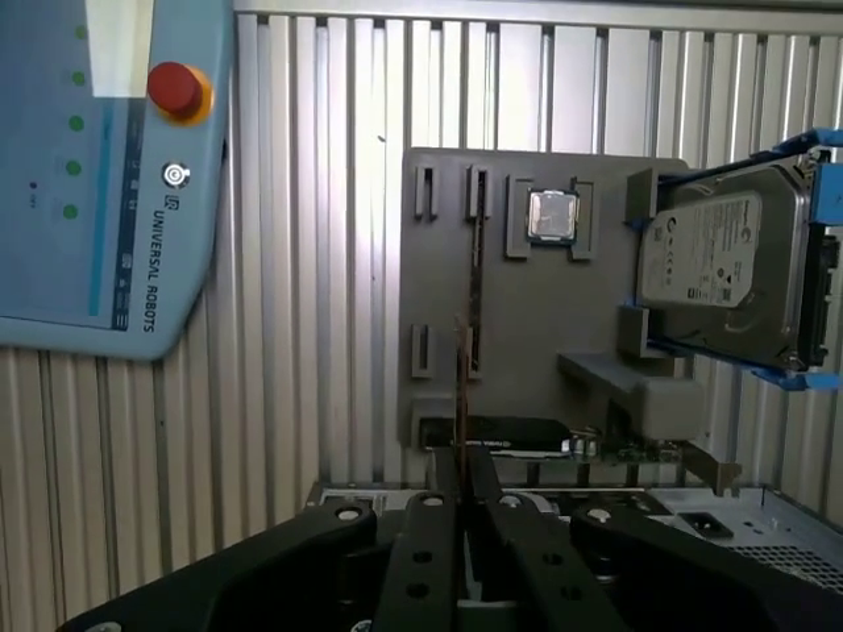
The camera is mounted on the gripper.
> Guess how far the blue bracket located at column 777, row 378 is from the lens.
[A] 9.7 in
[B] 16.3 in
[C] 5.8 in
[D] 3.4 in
[A] 9.7 in
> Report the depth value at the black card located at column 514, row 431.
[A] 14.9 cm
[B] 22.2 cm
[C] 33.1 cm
[C] 33.1 cm
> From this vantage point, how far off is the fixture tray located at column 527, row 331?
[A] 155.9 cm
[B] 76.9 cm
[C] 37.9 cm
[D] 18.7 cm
[C] 37.9 cm
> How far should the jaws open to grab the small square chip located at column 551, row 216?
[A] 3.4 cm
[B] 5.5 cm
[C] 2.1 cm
[A] 3.4 cm
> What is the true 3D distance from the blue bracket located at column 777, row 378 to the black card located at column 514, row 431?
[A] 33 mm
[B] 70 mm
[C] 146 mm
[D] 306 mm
[C] 146 mm
